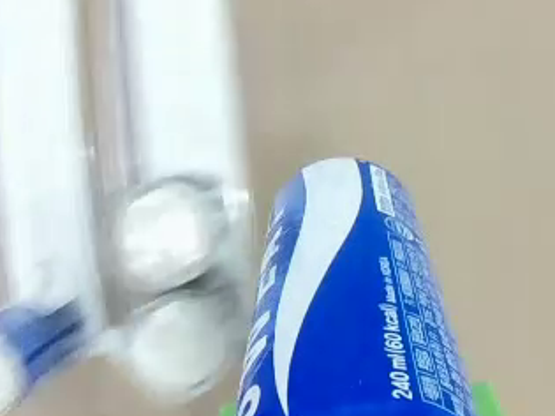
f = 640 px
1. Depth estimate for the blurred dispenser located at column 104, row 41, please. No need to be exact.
Approx. 0.46 m.
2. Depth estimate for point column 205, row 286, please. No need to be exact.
Approx. 0.34 m.
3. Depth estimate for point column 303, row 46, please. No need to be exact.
Approx. 0.46 m.
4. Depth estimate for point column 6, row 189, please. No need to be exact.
Approx. 0.46 m.
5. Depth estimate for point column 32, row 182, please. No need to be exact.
Approx. 0.46 m.
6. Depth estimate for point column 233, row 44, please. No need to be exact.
Approx. 0.46 m.
